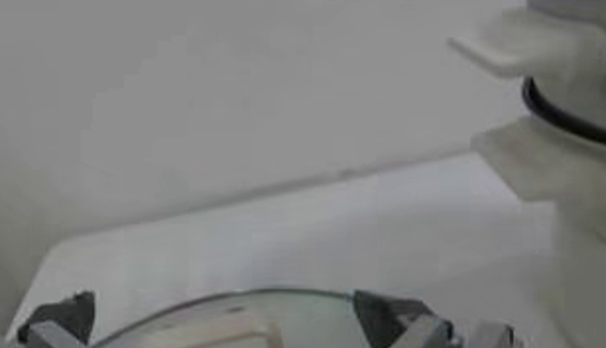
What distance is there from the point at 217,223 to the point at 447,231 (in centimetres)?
21.8

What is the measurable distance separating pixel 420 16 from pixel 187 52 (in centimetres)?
23.1

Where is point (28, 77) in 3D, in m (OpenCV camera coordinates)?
(-0.275, -0.097, 0.611)

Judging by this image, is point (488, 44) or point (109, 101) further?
point (109, 101)

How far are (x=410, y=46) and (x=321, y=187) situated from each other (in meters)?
0.17

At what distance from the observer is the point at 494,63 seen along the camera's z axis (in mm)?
299

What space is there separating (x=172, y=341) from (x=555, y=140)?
0.22m

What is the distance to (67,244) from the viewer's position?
652 mm

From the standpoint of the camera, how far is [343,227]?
1.957 feet

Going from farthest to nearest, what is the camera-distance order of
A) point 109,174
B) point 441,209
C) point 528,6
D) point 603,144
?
point 109,174 > point 441,209 > point 528,6 > point 603,144

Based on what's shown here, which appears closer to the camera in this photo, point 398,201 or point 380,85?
point 398,201

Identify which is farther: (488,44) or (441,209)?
(441,209)

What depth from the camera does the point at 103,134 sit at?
2.110 ft

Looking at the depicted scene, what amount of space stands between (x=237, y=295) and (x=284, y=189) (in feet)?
0.67

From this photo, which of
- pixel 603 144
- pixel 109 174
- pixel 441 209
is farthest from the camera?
pixel 109 174

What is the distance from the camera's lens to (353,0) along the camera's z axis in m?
0.64

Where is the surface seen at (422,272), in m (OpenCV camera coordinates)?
(0.086, 0.073, 0.508)

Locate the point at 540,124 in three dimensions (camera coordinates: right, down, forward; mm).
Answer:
(118, -25, 352)

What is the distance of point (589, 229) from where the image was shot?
1.134 feet

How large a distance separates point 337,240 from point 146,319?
17.9 cm

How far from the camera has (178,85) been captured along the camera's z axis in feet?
2.10

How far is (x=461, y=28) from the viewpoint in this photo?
66.9 centimetres

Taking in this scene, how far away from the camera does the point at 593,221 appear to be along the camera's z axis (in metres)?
0.33
